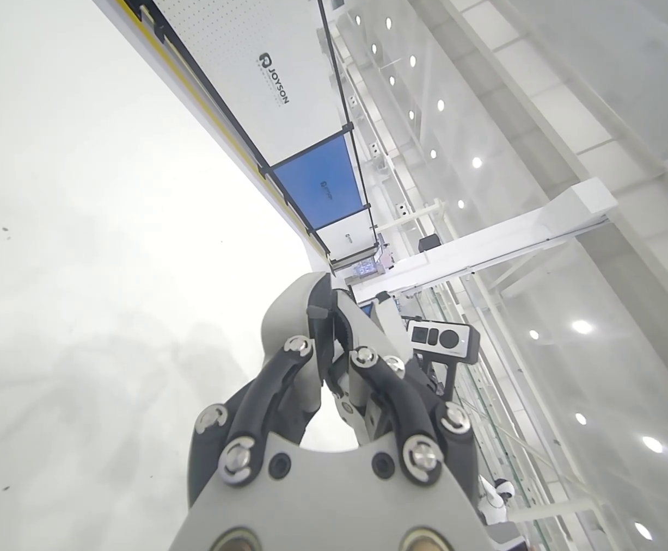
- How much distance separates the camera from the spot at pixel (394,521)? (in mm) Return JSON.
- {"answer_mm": 52}
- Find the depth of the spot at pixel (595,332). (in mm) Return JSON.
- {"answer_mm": 2821}
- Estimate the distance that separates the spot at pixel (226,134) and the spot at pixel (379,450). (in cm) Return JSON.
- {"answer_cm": 207.9}
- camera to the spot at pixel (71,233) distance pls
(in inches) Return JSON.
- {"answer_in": 5.8}
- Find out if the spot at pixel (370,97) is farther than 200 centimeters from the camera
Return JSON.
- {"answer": true}
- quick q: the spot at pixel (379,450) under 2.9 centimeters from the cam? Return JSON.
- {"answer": false}
